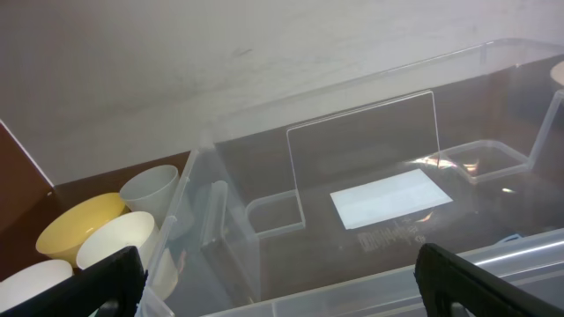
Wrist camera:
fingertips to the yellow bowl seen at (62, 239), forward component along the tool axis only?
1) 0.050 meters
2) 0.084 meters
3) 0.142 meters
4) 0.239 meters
4) 0.239 meters
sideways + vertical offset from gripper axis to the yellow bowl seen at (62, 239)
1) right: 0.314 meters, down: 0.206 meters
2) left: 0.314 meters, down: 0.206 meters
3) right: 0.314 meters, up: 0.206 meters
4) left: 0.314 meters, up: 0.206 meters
2) left: 0.314 meters, down: 0.206 meters
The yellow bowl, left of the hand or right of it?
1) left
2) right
1) left
